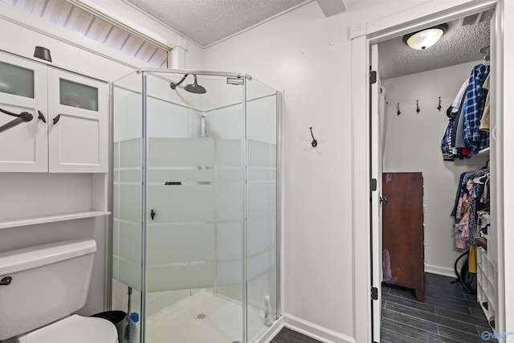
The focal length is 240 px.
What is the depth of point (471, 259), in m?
2.42
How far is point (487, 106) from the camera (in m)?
1.48
